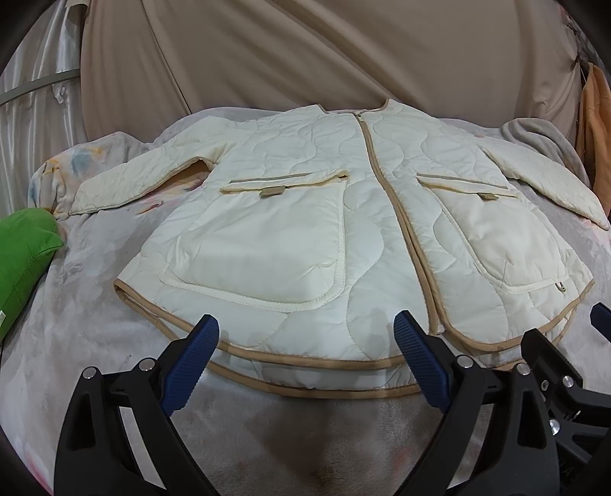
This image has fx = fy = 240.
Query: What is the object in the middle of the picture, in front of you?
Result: It is a cream quilted jacket with tan trim, laid out flat.
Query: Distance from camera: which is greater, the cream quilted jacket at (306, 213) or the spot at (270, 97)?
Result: The spot at (270, 97)
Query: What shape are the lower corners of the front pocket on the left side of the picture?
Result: The lower corners of that pocket are rounded.
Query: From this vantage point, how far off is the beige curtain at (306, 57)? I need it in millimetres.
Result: Approximately 409 mm
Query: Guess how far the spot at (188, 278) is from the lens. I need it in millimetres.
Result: Approximately 191 mm
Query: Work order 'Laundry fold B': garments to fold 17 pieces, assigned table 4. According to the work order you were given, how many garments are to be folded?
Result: 17 pieces
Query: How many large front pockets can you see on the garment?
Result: Two
